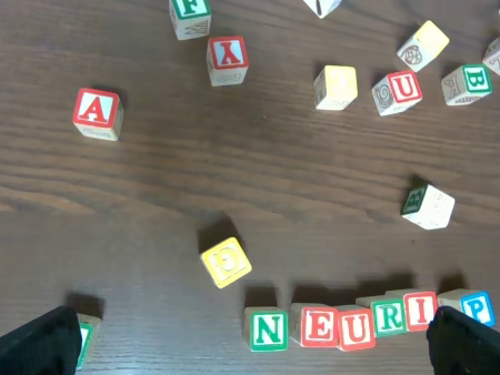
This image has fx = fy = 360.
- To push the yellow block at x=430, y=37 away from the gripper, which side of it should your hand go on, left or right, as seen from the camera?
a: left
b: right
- a: left
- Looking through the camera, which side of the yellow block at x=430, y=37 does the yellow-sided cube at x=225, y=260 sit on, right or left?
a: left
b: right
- a: left
